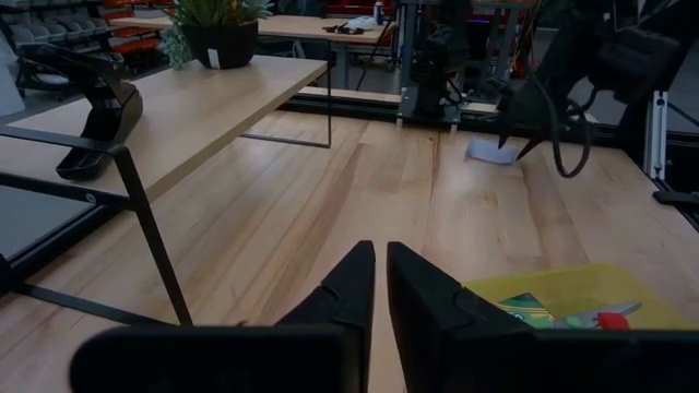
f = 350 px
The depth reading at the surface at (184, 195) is 50.5 cm.
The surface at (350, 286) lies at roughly 7.4 cm from the camera.
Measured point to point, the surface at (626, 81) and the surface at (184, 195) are 59.0 cm apart.
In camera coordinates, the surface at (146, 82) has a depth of 44.1 cm.
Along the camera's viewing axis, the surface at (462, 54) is 63.3 cm out.
